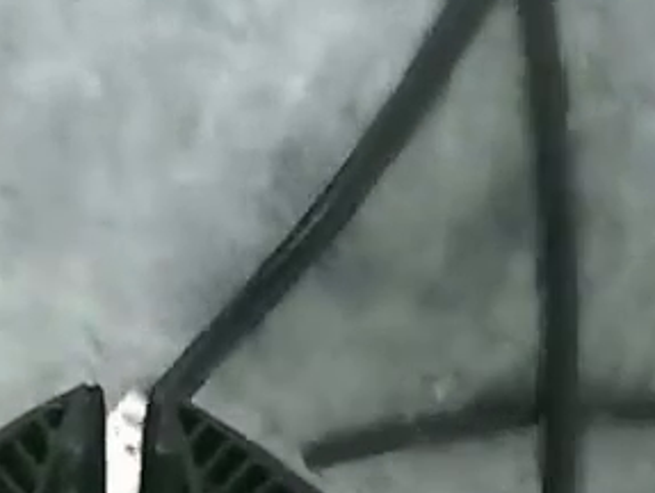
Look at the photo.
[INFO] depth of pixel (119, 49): 5.9 in
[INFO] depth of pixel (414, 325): 6.1 in
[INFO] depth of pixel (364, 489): 6.1 in
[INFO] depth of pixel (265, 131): 5.9 in
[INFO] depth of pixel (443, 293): 6.1 in
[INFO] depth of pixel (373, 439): 6.0 in
